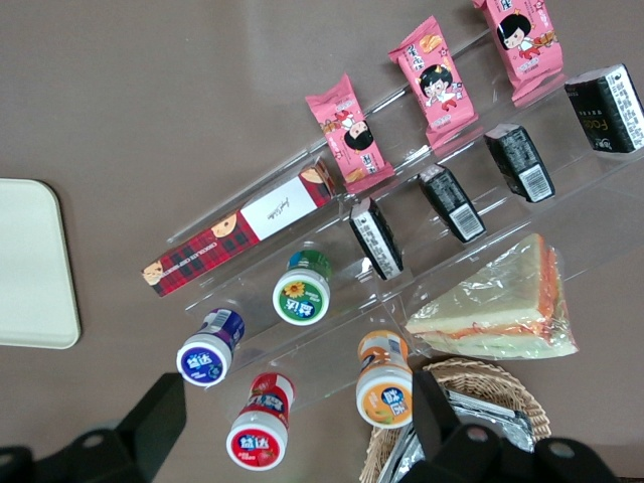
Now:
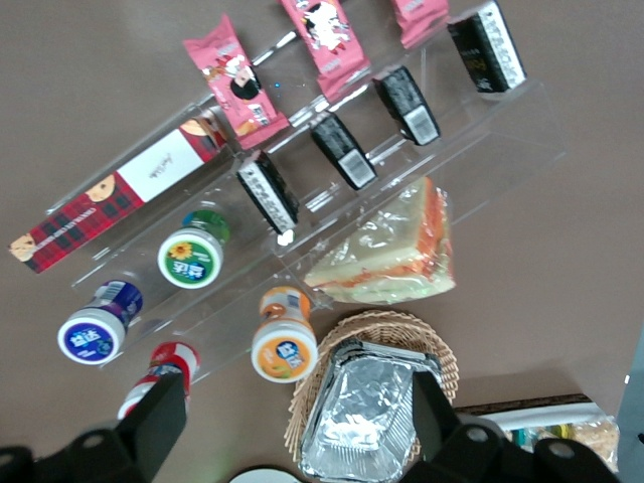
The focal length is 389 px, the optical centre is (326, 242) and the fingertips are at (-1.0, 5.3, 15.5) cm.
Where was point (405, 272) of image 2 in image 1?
[522, 332]
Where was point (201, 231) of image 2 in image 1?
[314, 273]
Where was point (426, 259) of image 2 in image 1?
[547, 321]
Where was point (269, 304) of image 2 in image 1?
[370, 347]
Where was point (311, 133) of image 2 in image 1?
[424, 186]
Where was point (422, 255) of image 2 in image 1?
[543, 317]
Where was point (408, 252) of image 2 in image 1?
[527, 313]
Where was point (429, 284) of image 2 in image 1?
[548, 347]
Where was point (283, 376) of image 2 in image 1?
[385, 422]
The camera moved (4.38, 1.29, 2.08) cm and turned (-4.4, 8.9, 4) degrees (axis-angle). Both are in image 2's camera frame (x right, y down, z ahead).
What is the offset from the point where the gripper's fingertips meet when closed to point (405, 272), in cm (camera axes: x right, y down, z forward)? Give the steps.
Same point in image 1: (522, 332)
Lens distortion: small
Without the rotation = (522, 332) rotated by (4.4, -8.9, -4) degrees = (454, 286)
Disparity in x = 454 − 405 = 49 px
Pixels from centre = 454 − 326 = 128 px
Depth = (focal length × move right − pixels from centre × move ahead) ÷ disparity = (389 × 4.38 − 128 × 2.08) ÷ 49 = (1703.82 − 266.24) ÷ 49 = 1437.58 ÷ 49 = 29.3 cm
Right of the camera = (x − centre x) × depth ÷ focal length = (405 − 326) × 29.3 ÷ 389 = 6.0 cm
Down from the camera = (y − centre y) × depth ÷ focal length = (272 − 242) × 29.3 ÷ 389 = 2.3 cm
Offset = (right, down, depth) − fingertips = (6.0, 2.3, 29.3) − (-1.0, 5.3, 15.5) = (7.0, -3.0, 13.8) cm
Between the fingers? no
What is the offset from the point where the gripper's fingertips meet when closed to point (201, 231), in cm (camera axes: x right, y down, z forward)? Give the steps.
Same point in image 1: (314, 273)
Lens distortion: small
Without the rotation = (314, 273) rotated by (4.4, -8.9, -4) degrees = (254, 246)
Disparity in x = 254 − 201 = 53 px
Pixels from centre = 254 − 326 = -72 px
Depth = (focal length × move right − pixels from centre × move ahead) ÷ disparity = (389 × 4.38 − (-72) × 2.08) ÷ 53 = (1703.82 − (-149.76)) ÷ 53 = 1853.58 ÷ 53 = 35.0 cm
Right of the camera = (x − centre x) × depth ÷ focal length = (201 − 326) × 35.0 ÷ 389 = -11.2 cm
Down from the camera = (y − centre y) × depth ÷ focal length = (231 − 242) × 35.0 ÷ 389 = -1.0 cm
Offset = (right, down, depth) − fingertips = (-11.2, -1.0, 35.0) − (-1.0, 5.3, 15.5) = (-10.2, -6.3, 19.5) cm
Between the fingers? no
